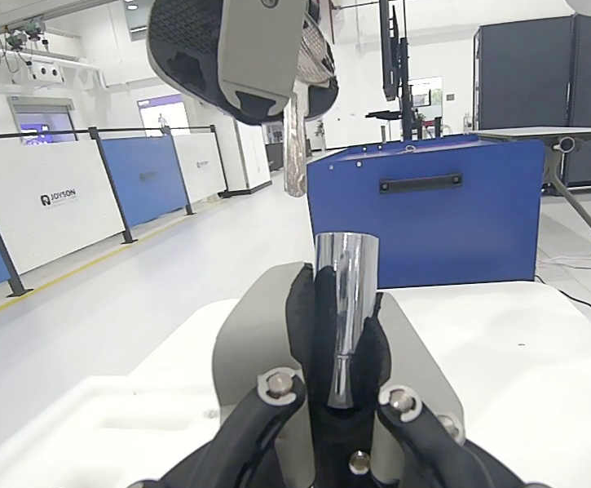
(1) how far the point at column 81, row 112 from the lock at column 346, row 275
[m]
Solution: About 7.55m.
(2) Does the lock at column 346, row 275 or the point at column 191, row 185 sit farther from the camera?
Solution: The point at column 191, row 185.
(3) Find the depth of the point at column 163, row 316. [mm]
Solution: About 2342mm.
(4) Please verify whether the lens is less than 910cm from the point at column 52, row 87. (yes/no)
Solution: Yes.
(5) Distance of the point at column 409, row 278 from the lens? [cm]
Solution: About 72cm.
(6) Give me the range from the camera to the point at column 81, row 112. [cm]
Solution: About 661cm.
